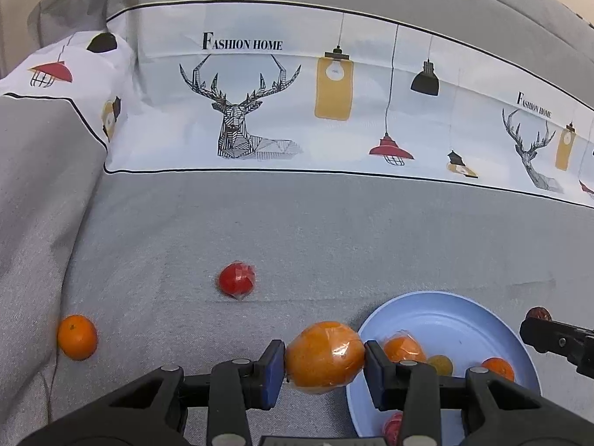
Suppose the small orange at pixel <77, 337> gets nudged to the left in the picture; would it end up more centred?
No
The blue plate at pixel <458, 315> would linger in the frame longest under a pan in which direction, left or right?
Right
If a robot sorting these two by position mixed up its rule and ordered them left-to-right instead of right-to-left, which comes first, the wrapped red fruit at pixel <236, 279> or the small orange at pixel <77, 337>?
The small orange
If someone blew on the blue plate at pixel <458, 315> from the side facing away from the middle of the photo, which way would it drift in the image, left or right?
Left
